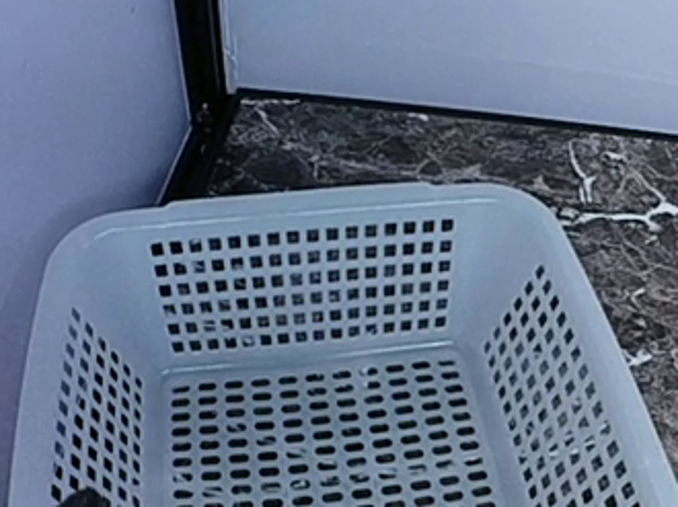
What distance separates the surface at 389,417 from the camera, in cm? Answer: 39 centimeters
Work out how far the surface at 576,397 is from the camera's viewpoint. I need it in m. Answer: 0.32 meters
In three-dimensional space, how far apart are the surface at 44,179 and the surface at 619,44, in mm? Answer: 451 millimeters
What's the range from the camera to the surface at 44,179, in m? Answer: 0.38 meters
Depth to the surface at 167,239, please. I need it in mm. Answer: 362 millimeters
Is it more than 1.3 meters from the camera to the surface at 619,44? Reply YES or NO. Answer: NO
